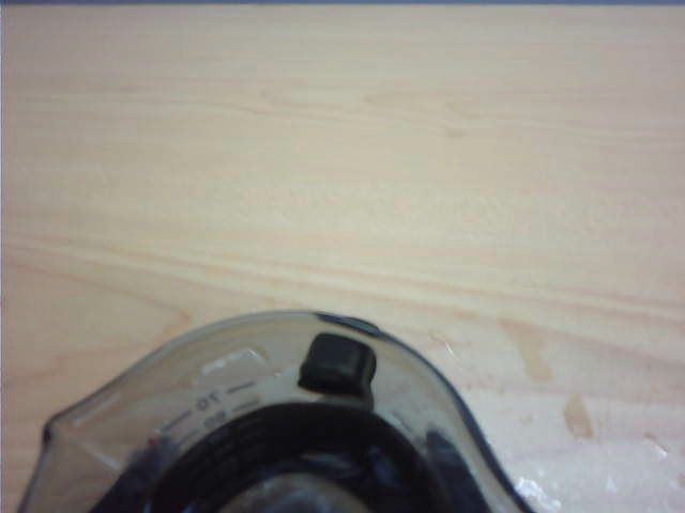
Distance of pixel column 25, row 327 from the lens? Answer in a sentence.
Pixel column 25, row 327 lies at roughly 17.0 centimetres from the camera.
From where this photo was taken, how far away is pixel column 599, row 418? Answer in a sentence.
Pixel column 599, row 418 lies at roughly 13.6 centimetres from the camera.
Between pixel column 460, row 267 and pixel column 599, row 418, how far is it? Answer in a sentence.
The estimated distance from pixel column 460, row 267 to pixel column 599, row 418 is 6.8 centimetres.
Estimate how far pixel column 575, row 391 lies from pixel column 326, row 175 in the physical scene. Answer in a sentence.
Going straight from pixel column 326, row 175 to pixel column 575, row 391 covers 14.3 centimetres.
